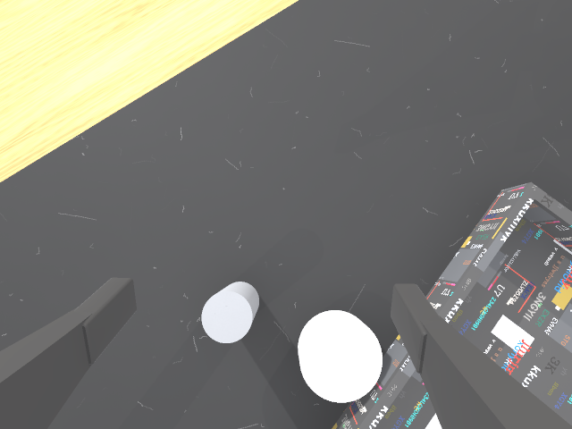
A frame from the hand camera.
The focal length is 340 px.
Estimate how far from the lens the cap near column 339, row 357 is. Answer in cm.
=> About 20.3cm
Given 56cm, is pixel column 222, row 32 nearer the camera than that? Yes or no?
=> No
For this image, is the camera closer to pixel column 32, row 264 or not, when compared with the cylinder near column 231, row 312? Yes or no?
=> No
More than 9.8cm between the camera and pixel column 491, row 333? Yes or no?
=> Yes
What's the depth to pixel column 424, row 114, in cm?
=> About 24.2cm
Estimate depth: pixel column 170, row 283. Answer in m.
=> About 0.227m
